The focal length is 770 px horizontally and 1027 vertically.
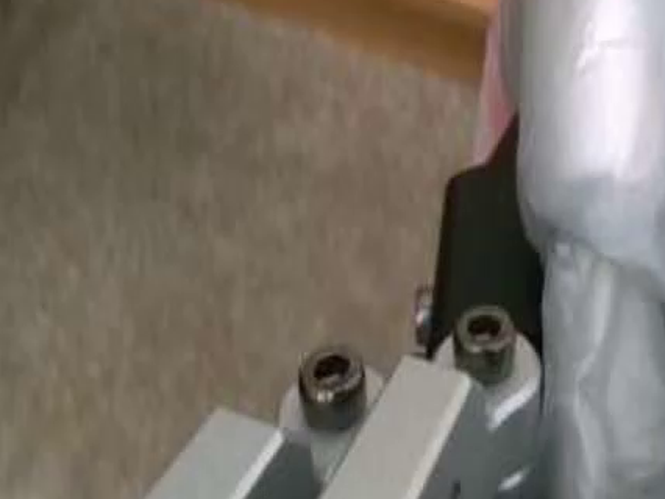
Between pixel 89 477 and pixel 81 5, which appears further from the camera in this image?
pixel 81 5

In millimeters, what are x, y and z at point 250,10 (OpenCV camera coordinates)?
(-50, -114, 499)

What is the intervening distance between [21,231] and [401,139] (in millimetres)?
209

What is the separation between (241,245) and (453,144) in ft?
0.444

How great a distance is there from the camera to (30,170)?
0.459 meters

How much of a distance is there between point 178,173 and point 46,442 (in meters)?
0.122

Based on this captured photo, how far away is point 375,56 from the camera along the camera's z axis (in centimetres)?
49.3

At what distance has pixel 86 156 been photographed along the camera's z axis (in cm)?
46.4

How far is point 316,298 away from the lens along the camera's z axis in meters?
0.442

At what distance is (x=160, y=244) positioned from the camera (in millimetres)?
449

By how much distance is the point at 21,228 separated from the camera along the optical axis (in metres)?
0.449

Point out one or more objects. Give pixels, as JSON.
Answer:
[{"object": "garbage bag", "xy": [623, 95]}]

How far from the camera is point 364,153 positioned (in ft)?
1.548

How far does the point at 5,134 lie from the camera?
0.465 meters

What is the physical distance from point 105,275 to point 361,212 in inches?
5.41

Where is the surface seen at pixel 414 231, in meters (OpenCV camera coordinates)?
(0.049, -0.008, 0.456)
